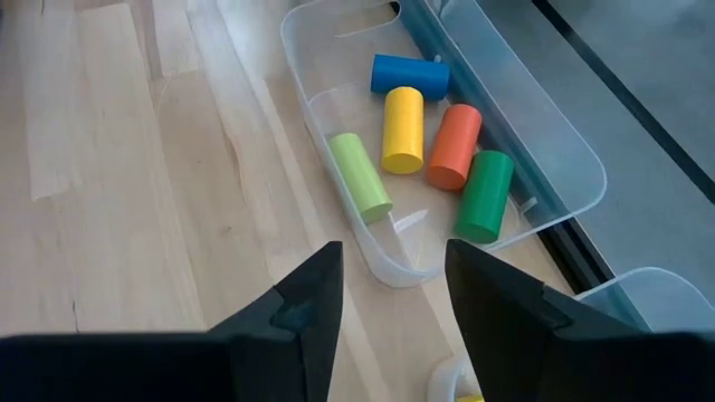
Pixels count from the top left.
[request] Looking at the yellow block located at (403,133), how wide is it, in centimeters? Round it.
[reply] Around 3 cm
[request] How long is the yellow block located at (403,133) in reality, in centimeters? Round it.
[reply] Around 7 cm
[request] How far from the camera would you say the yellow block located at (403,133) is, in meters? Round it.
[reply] Around 0.27 m
